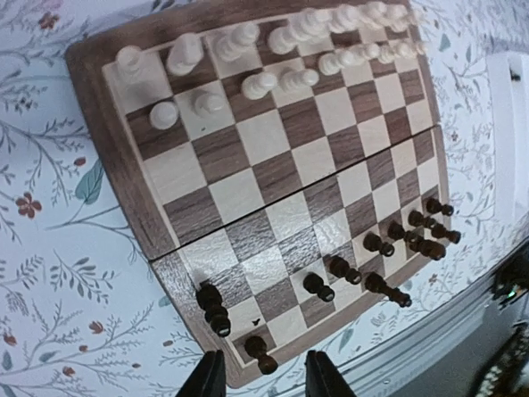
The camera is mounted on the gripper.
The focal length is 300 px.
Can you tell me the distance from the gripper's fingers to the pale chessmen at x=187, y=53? Approximately 13.8 cm
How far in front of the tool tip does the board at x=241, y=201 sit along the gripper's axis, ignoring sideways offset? Approximately 11.8 cm
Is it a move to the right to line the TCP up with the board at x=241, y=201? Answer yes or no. No
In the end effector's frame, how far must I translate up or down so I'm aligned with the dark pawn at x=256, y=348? Down: 10.3 cm
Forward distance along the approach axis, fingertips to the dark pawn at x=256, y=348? Approximately 8.9 cm
